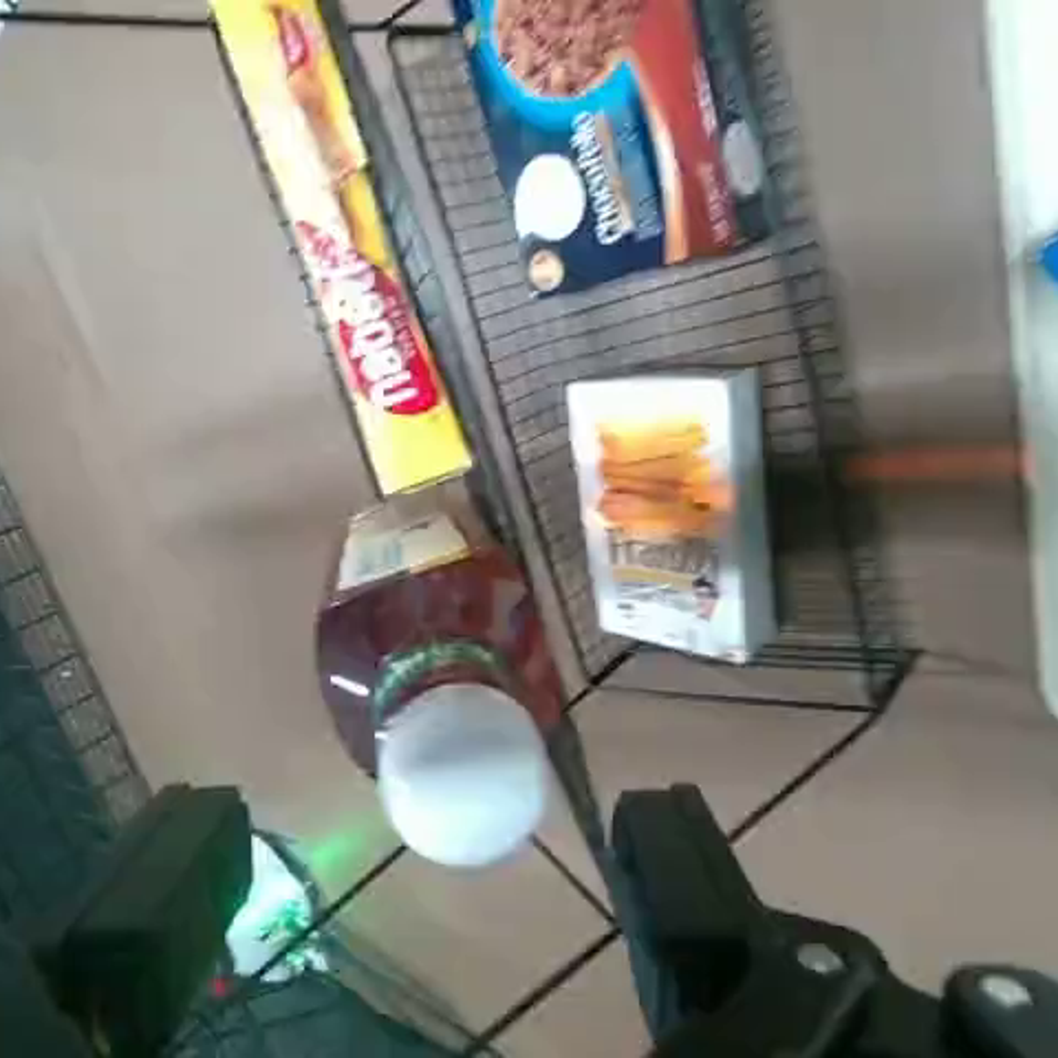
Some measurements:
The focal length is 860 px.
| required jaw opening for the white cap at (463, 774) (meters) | 0.041 |
